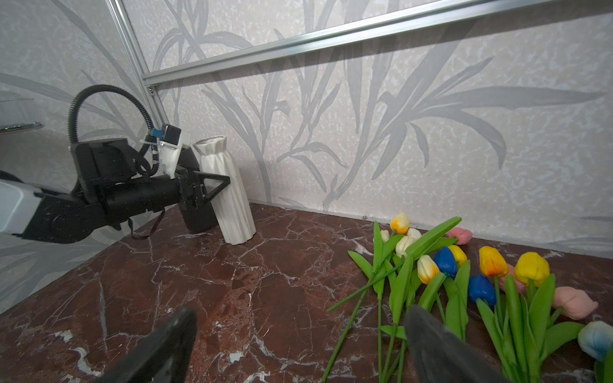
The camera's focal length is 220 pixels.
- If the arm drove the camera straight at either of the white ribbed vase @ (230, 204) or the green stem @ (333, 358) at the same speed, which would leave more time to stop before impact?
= the white ribbed vase
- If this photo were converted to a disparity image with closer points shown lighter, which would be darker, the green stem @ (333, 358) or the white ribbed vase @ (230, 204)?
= the white ribbed vase
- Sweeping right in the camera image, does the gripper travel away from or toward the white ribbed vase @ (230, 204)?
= away from
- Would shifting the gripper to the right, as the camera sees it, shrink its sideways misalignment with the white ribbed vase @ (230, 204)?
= no
